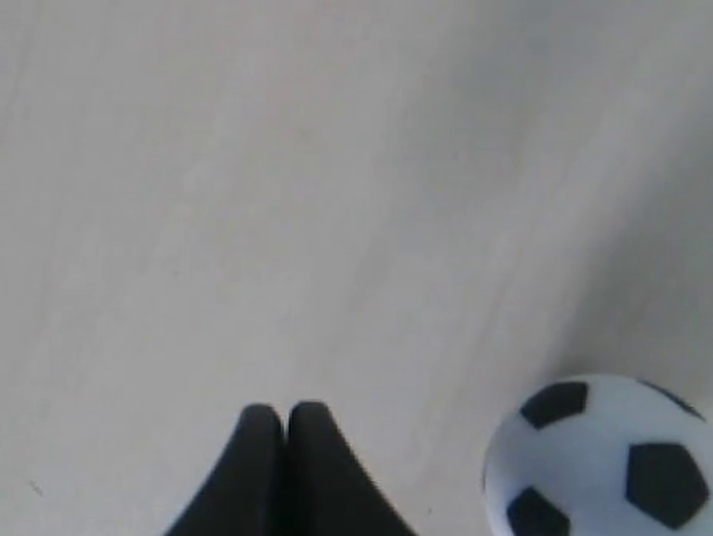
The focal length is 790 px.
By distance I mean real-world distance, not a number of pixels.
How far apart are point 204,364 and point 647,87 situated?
87mm

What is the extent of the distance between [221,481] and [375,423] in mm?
56

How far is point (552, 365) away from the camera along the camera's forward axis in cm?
13.7

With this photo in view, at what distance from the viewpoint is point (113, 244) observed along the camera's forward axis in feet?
0.457

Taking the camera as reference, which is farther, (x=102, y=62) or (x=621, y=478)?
(x=102, y=62)

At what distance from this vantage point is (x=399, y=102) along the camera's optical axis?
0.416 ft

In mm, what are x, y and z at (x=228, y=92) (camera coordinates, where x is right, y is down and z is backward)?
(-21, -29, -129)

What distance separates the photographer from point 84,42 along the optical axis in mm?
129

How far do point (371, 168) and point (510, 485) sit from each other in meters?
0.053

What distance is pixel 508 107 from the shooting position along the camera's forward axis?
0.125 meters

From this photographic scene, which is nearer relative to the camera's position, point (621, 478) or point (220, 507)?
point (220, 507)

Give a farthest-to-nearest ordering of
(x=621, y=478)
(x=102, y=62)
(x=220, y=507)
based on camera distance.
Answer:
(x=102, y=62)
(x=621, y=478)
(x=220, y=507)

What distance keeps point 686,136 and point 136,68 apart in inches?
3.42

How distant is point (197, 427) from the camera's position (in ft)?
0.488

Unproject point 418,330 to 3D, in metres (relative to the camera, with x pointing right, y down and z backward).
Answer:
(0.011, 0.011, -0.138)

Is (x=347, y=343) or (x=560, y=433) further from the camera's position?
(x=347, y=343)

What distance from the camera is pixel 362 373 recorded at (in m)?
0.142

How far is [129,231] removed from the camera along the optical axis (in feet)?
0.454

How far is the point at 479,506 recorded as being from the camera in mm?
147

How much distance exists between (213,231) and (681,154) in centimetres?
7.5

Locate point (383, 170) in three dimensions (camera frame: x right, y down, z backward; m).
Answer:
(0.004, -0.016, -0.130)

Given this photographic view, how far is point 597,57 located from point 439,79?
0.023m

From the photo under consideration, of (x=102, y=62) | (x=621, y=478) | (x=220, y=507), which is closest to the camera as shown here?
(x=220, y=507)
